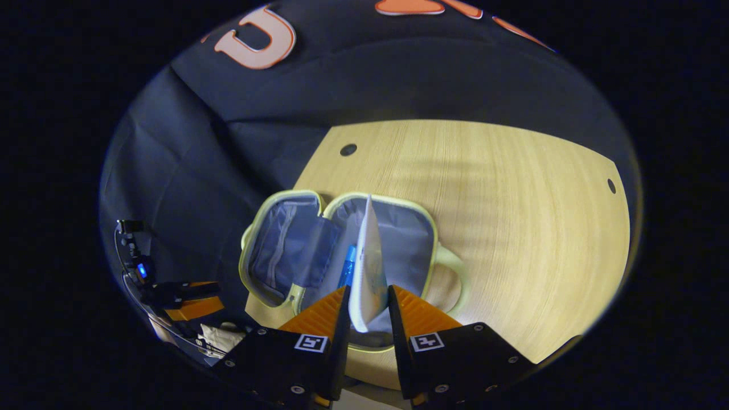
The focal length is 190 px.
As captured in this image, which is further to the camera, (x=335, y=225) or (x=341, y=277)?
(x=335, y=225)

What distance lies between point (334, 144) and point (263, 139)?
0.369 meters

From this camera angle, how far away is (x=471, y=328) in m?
0.064

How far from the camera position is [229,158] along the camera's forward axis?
650 mm

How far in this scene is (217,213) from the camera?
0.652 metres

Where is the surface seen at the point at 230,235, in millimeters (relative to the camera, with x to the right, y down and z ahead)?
(-694, 147, 756)

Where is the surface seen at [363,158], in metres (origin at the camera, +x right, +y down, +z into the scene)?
(-0.006, -0.169, 0.513)

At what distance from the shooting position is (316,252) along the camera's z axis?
1.081 ft

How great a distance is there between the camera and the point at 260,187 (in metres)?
0.827

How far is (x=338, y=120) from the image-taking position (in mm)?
574

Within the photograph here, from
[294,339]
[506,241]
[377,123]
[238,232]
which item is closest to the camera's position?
[294,339]

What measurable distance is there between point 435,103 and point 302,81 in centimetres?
37.6

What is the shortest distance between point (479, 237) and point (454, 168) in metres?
0.188

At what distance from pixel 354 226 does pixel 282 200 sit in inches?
9.30

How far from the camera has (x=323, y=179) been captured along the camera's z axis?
542 millimetres

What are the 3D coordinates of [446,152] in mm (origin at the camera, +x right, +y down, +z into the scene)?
(203, -164, 408)

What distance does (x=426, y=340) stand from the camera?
0.062 m

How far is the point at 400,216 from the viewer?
332mm

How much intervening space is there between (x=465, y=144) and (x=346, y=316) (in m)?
0.484

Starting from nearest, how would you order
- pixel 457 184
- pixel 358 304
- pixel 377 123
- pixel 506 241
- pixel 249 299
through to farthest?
pixel 358 304 → pixel 506 241 → pixel 457 184 → pixel 249 299 → pixel 377 123

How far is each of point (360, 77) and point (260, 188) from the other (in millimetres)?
751

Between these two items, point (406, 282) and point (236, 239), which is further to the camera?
point (236, 239)

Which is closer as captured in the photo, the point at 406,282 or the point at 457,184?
the point at 406,282
